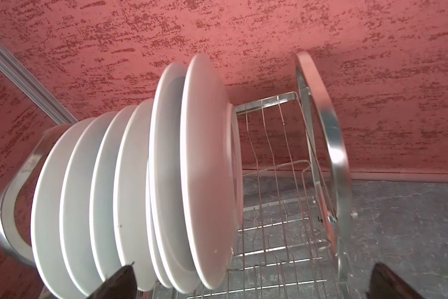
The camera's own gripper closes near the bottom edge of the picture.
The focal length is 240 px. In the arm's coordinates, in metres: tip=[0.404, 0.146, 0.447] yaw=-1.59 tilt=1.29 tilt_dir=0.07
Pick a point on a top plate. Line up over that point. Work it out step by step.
Top plate: pixel (164, 133)
Spot straight below the gripper: below the picture
Offset right in the picture ~ -0.058 m
Offset up in the picture ~ 0.090 m
Picture right, in the arm's axes = (cos(yaw), sin(yaw)) = (cos(-1.59), sin(-1.59)) = (-0.019, -1.000)
Picture up, in the arm's axes = (-sin(yaw), cos(yaw)) = (1.000, -0.019)
Move = offset right * picture right + offset up * picture up = -0.058 * (-0.019, -1.000) + 0.090 * (1.000, -0.019) = (0.091, 0.056) m
New position = tip + move = (0.404, 0.146) + (0.091, 0.056) = (0.495, 0.202) m
Distance to move = sqrt(0.091**2 + 0.056**2) = 0.107 m
Lined up before moving (within 0.02 m)? 0.107 >= 0.02, so no
